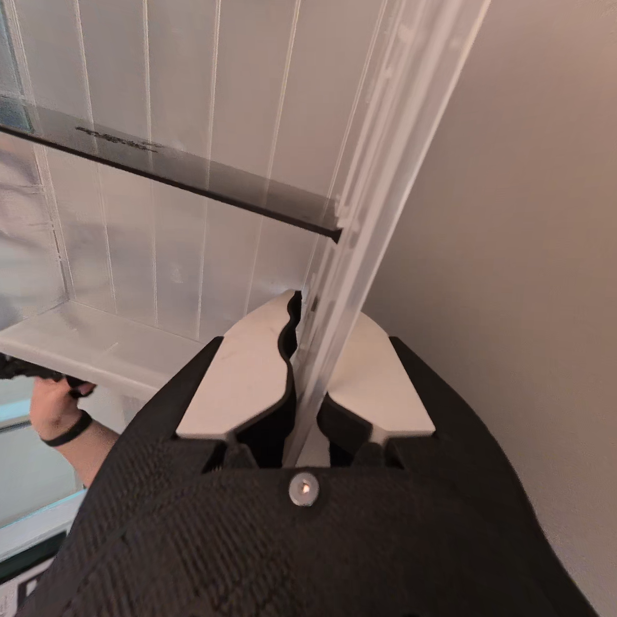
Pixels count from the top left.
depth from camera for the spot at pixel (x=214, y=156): In camera coordinates, the spot at pixel (x=214, y=156) has a depth of 0.156 m.
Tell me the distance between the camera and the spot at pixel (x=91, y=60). The spot at pixel (x=91, y=60) is at a depth of 0.145 m.
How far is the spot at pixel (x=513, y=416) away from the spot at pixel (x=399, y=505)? The estimated distance from the spot at pixel (x=399, y=505) to the spot at pixel (x=513, y=416) is 0.128 m.
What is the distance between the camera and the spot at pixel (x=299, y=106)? The z-distance from the camera to the spot at pixel (x=299, y=106) is 0.140 m.
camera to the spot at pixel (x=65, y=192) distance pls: The estimated depth of the spot at pixel (x=65, y=192) from the camera is 0.179 m.
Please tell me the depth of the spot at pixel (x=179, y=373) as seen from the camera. The distance from the camera to the spot at pixel (x=179, y=373) comes out to 0.080 m.
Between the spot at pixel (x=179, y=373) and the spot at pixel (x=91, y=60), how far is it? The segment joining the spot at pixel (x=91, y=60) and the spot at pixel (x=179, y=373) has a length of 0.190 m.
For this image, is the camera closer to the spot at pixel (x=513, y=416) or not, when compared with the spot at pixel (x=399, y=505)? No.
